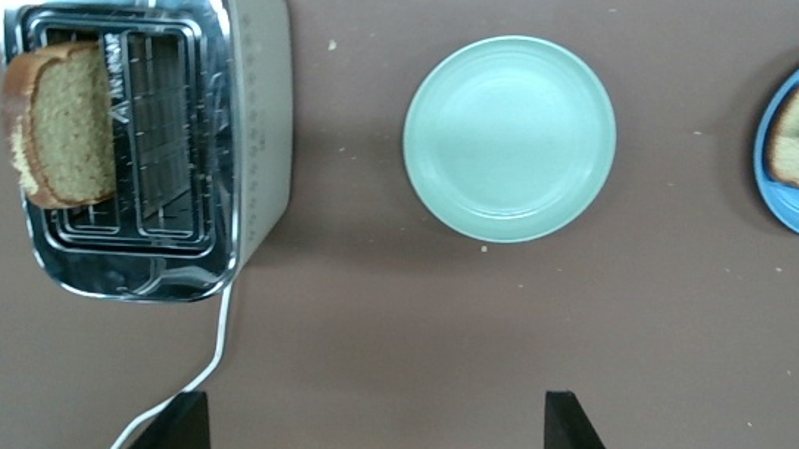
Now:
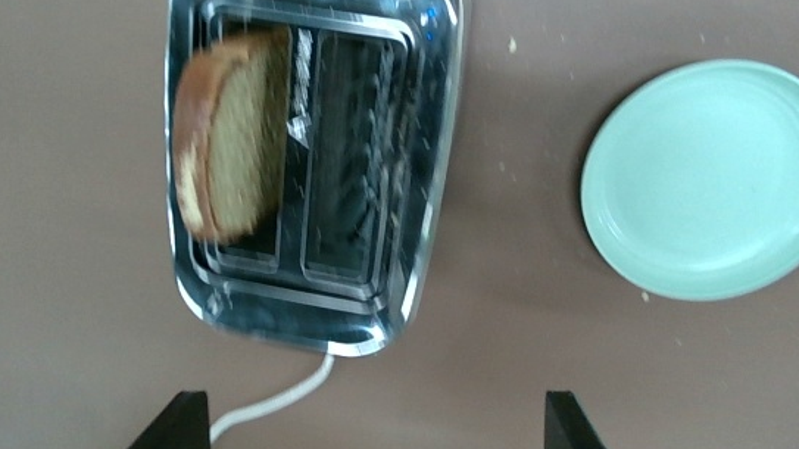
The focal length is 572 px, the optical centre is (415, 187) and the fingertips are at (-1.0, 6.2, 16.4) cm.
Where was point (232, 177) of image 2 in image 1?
[64, 152]
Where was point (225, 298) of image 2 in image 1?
[79, 263]
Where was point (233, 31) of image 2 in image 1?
[56, 40]
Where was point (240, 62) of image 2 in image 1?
[58, 59]
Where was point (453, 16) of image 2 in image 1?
[227, 8]
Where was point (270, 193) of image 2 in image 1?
[106, 170]
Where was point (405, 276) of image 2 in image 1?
[225, 225]
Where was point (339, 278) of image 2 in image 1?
[173, 236]
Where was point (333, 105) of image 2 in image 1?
[155, 95]
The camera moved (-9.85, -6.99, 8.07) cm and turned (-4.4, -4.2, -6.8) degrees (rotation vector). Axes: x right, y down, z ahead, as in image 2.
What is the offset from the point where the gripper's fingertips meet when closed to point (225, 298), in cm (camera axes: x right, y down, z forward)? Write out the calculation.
Same point in image 1: (79, 263)
Lens distortion: small
Corrected for the turn = (79, 263) rotated by (4.4, 4.2, 6.8) degrees = (131, 181)
Parallax in y = 181 - 298 = -117 px
Pixels from centre = 181 - 187 = -6 px
Depth = (focal length × move down - pixels from centre × move ahead) / parallax = (572 × (-6.99) - (-6) × 8.07) / (-117) = (-3998.28 - (-48.42)) / (-117) = -3949.86 / (-117) = 33.8 cm
Right of the camera = (x - centre x) × depth / focal length = (225 - 415) × 33.8 / 572 = -11.2 cm
Down from the camera = (y - centre y) × depth / focal length = (298 - 187) × 33.8 / 572 = 6.6 cm
From the fingertips = (right, down, depth) - fingertips = (-11.2, 6.6, 33.8) - (-1.0, 6.2, 16.4) = (-10.2, 0.4, 17.4) cm
Between the fingers? no
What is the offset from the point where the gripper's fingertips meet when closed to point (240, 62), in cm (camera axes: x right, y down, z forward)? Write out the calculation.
Same point in image 1: (58, 59)
Lens distortion: small
Corrected for the turn = (58, 59) rotated by (4.4, 4.2, 6.8) degrees = (126, -20)
Parallax in x = 126 - 240 = -114 px
Pixels from centre = 126 - 415 = -289 px
Depth = (focal length × move right - pixels from centre × move ahead) / parallax = (572 × (-9.85) - (-289) × 8.07) / (-114) = (-5634.2 - (-2332.23)) / (-114) = -3301.97 / (-114) = 29.0 cm
Right of the camera = (x - centre x) × depth / focal length = (240 - 415) × 29.0 / 572 = -8.9 cm
Down from the camera = (y - centre y) × depth / focal length = (62 - 187) × 29.0 / 572 = -6.3 cm
From the fingertips = (right, down, depth) - fingertips = (-8.9, -6.3, 29.0) - (-1.0, 6.2, 16.4) = (-7.9, -12.5, 12.6) cm
Between the fingers? no
